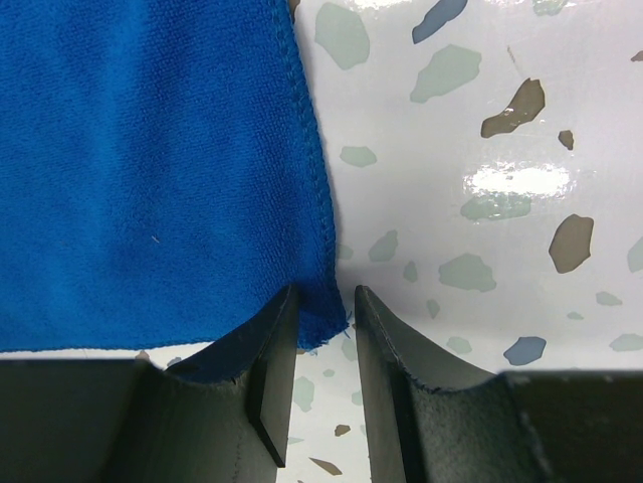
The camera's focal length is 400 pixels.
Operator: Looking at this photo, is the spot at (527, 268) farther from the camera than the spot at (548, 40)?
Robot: yes
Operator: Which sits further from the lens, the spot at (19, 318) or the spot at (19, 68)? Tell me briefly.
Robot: The spot at (19, 318) sits farther back.
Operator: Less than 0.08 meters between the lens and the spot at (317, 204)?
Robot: no
